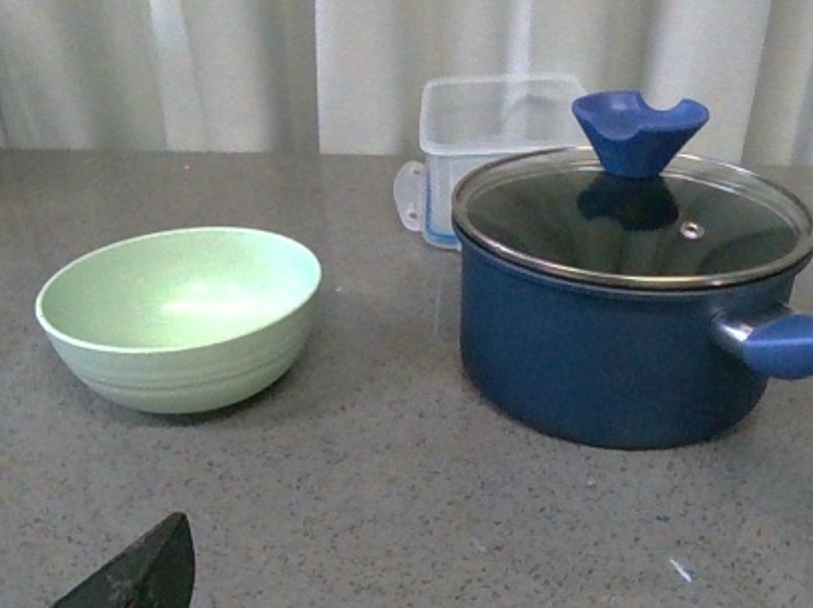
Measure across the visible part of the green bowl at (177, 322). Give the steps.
Physical span ≈ 12.3 cm
Edges: (39, 320), (312, 320)
Span in pixels = 312 − 39 = 273 px
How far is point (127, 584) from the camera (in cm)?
8.3
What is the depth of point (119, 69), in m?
0.736
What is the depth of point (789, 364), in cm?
29.3
